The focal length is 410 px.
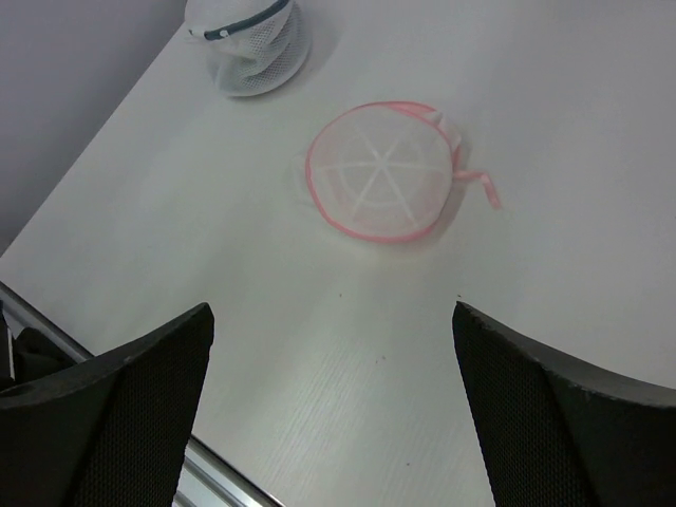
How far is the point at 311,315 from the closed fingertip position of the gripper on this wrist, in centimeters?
31.2

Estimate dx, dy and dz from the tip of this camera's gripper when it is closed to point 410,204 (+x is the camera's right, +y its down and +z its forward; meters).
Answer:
(0.078, -0.072, 0.273)

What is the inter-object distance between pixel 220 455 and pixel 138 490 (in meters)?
0.37

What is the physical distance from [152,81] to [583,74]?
0.66 m

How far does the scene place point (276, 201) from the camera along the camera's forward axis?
0.53m

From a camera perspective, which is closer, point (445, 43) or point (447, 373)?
point (447, 373)

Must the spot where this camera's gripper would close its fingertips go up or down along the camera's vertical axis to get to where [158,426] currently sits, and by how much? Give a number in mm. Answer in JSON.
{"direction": "down", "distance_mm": 23}

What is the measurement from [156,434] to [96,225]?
0.60m

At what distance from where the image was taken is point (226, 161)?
0.59 m

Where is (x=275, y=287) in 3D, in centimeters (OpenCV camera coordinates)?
(-7.1, 3.9, 48.3)

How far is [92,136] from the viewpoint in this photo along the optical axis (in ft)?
2.48

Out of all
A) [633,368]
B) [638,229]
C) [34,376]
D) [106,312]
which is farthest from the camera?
[106,312]

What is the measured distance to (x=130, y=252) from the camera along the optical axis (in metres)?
0.57

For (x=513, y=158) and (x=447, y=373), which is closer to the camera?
(x=447, y=373)

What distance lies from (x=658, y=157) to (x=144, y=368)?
0.51 m

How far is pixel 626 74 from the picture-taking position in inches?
18.28

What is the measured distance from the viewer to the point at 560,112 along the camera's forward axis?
1.537 ft

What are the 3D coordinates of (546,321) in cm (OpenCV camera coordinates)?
(19.8, 6.3, 38.7)

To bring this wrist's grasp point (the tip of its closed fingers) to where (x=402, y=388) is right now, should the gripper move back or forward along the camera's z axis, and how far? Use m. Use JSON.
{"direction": "forward", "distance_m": 0.251}

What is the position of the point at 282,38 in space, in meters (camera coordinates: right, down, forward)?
(-0.074, -0.298, 0.566)

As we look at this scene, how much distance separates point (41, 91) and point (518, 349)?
2.691 feet

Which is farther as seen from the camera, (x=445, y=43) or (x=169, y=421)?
(x=445, y=43)

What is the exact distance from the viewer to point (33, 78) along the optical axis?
64.8cm

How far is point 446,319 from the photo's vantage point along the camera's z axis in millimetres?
414

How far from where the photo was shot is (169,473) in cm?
11.0

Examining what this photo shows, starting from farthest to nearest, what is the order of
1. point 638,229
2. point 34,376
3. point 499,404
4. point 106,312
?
point 106,312, point 34,376, point 638,229, point 499,404

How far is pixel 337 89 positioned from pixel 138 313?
404 millimetres
